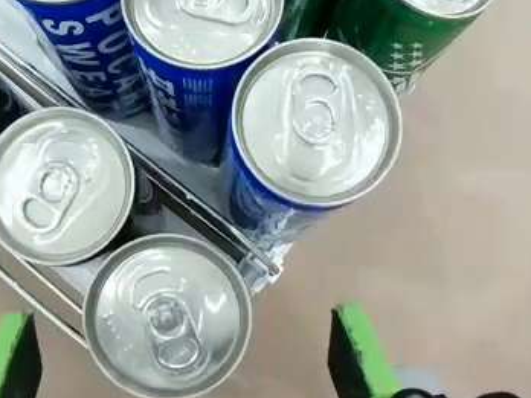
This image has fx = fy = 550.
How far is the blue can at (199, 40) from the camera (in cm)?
17.4
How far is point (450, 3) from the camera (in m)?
0.170
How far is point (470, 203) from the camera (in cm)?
29.2
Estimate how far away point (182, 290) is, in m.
0.165
